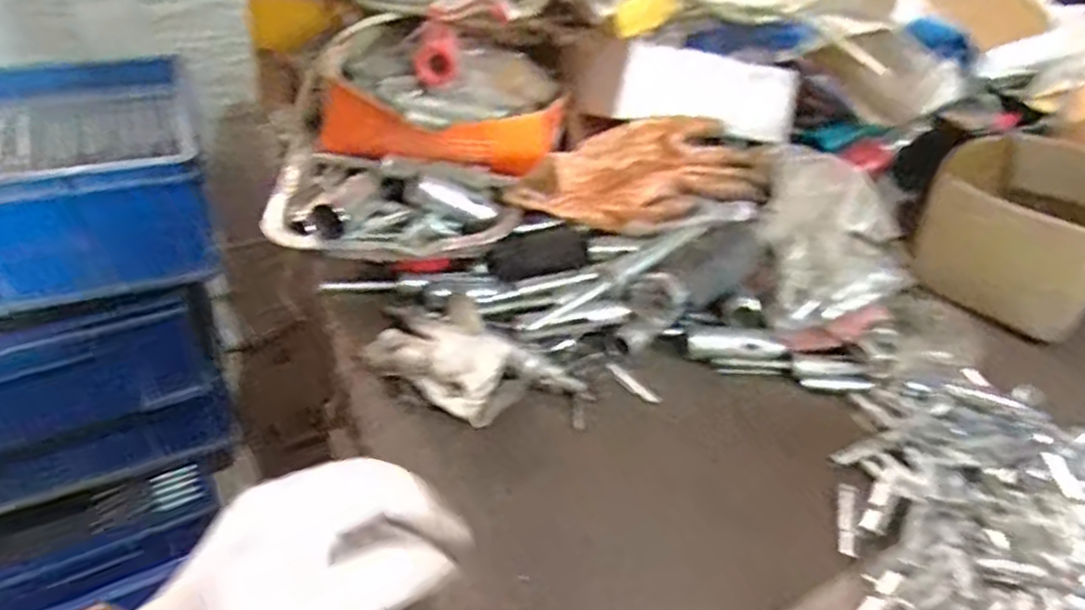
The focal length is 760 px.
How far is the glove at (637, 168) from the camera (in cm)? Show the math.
Edge pixels: (529, 210), (757, 146)
True size ≈ 18.6 cm
Apparent size = sqrt((757 - 529)^2 + (210 - 146)^2) = 237 px
Depth = focal length * true size / apparent size = 760 * 18.6 / 237 = 59.6 cm
